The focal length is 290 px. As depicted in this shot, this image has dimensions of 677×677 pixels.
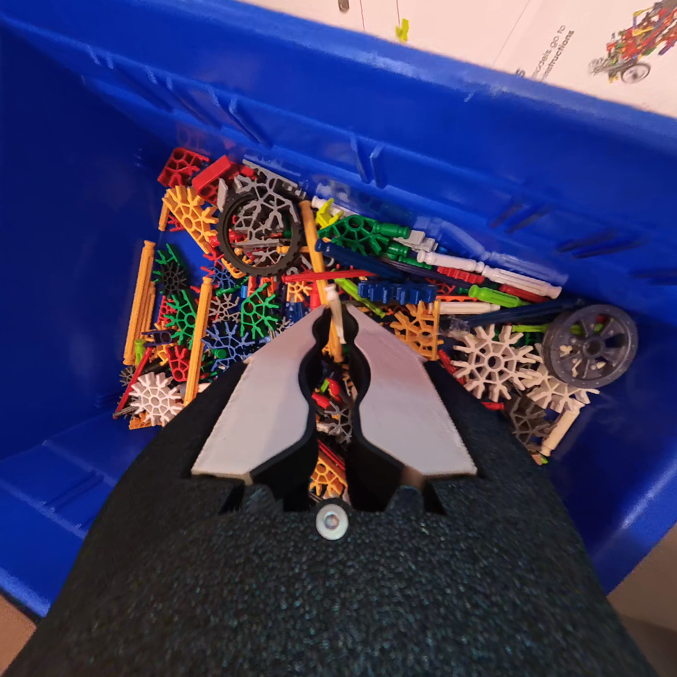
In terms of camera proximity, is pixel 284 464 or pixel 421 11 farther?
pixel 421 11

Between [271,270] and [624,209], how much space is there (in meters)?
0.131

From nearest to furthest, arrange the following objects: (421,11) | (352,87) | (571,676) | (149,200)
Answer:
(571,676) → (352,87) → (421,11) → (149,200)

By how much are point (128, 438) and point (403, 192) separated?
0.734 ft

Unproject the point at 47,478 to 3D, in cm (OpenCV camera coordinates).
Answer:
(-15.9, 7.6, 15.6)

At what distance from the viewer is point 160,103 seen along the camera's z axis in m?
0.112

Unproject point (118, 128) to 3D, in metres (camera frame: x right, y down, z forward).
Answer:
(-0.108, -0.102, 0.140)

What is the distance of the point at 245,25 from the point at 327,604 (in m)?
0.104

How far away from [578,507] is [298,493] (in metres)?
0.142

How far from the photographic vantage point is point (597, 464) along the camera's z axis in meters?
0.127

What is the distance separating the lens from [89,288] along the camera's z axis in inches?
6.30

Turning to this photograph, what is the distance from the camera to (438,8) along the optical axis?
130 millimetres

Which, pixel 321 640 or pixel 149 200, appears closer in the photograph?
pixel 321 640

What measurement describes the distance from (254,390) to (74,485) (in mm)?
157

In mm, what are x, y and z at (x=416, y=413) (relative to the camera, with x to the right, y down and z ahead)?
(21, 20, 77)

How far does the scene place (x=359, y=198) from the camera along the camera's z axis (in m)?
0.123

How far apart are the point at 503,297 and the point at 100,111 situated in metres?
0.205

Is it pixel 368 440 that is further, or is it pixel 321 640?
pixel 368 440

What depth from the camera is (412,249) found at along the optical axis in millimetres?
146

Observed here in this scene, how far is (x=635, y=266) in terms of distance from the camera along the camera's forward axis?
0.085m

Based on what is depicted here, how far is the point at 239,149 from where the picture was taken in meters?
0.123

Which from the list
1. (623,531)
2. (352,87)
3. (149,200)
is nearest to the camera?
(352,87)

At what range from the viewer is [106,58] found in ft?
0.302
